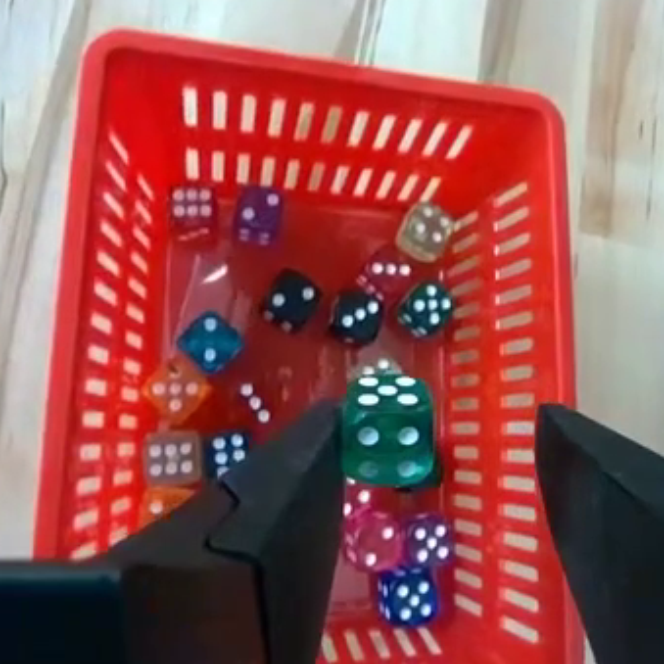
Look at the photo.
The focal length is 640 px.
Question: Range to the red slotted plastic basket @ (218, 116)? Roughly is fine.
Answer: 16 cm.

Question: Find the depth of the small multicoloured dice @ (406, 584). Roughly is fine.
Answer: 18 cm.

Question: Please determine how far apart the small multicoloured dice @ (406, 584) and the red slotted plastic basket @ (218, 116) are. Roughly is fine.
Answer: 14 cm.

